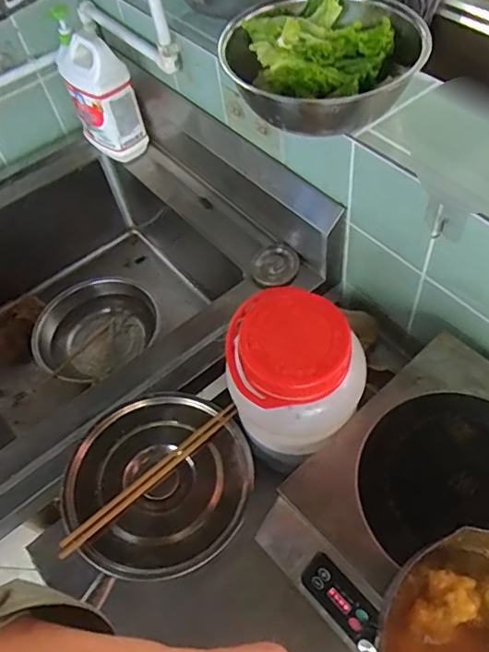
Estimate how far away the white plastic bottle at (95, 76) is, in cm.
89.5
